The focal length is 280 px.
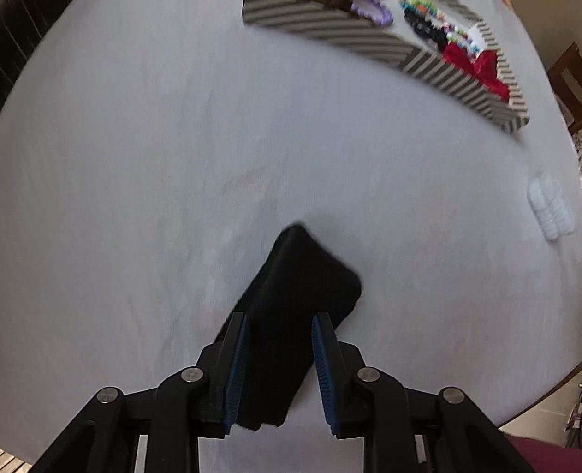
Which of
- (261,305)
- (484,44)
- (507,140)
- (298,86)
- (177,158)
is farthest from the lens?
(484,44)

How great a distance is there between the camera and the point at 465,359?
0.185 meters

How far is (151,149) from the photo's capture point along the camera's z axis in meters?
0.155

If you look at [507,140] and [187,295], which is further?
[507,140]

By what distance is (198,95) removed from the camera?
0.168 meters

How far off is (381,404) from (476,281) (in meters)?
0.190

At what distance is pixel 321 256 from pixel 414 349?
101 millimetres

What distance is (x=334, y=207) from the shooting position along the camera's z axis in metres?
0.176

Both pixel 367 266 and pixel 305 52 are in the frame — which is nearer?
pixel 367 266

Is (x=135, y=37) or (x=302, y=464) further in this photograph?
(x=135, y=37)

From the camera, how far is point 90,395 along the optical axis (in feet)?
0.392

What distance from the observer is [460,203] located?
0.207 metres

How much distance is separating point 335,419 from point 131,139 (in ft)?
0.596

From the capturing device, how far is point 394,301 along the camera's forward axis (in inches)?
6.93

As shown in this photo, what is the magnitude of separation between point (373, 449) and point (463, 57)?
36.0 centimetres

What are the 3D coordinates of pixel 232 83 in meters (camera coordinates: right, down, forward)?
(-0.040, -0.107, 0.175)

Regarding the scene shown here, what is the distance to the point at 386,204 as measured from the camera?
187 millimetres

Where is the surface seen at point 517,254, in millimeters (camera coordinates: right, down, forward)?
(234, 16, 223)

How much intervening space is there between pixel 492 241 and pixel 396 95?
15.6 centimetres

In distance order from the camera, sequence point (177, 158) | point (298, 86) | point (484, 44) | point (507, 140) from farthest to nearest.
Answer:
point (484, 44) → point (507, 140) → point (298, 86) → point (177, 158)

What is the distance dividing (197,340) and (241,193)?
0.289 ft

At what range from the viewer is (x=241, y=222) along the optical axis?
0.528ft

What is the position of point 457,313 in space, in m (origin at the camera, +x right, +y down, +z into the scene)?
(0.130, 0.058, 0.189)
